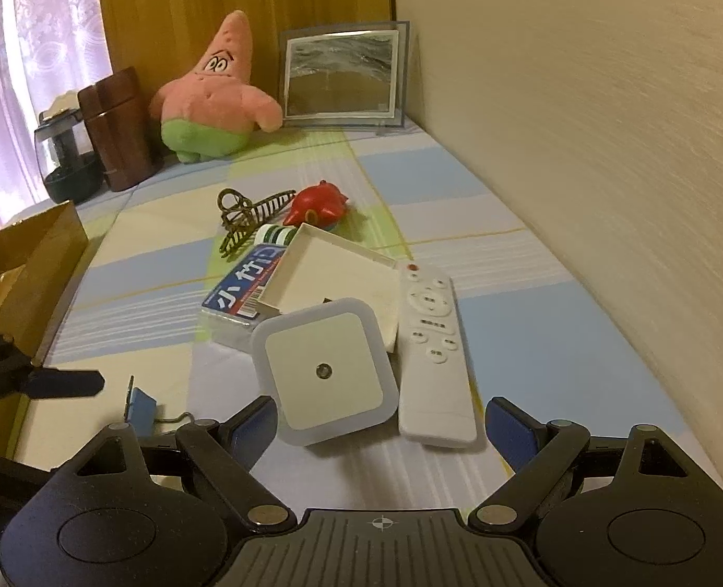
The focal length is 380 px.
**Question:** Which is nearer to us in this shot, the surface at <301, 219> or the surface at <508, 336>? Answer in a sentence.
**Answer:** The surface at <508, 336> is in front.

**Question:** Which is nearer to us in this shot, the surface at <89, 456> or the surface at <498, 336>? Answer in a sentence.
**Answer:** The surface at <89, 456> is in front.

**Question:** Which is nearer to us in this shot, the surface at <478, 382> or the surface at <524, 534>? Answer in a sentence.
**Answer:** The surface at <524, 534> is in front.

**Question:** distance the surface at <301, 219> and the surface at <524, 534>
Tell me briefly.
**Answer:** approx 30 cm

